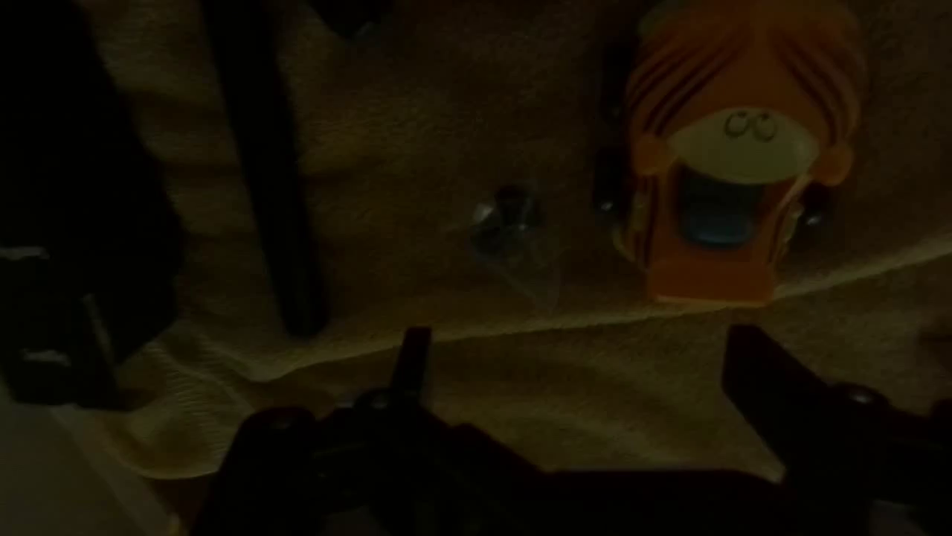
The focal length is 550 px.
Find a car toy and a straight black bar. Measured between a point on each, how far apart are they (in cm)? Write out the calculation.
Car toy: pixel (732, 172), depth ≈ 18.1 cm
Straight black bar: pixel (265, 172), depth ≈ 25.0 cm
Difference across the image ≈ 18.3 cm
Depth difference = 25.0 − 18.1 = 6.9 cm
Distance = √(difference across the image² + depth difference²) = √(18.3² + 6.9²) = 19.6 cm
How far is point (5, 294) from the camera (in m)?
0.251
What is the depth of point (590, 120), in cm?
23.0
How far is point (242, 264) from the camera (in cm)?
30.1
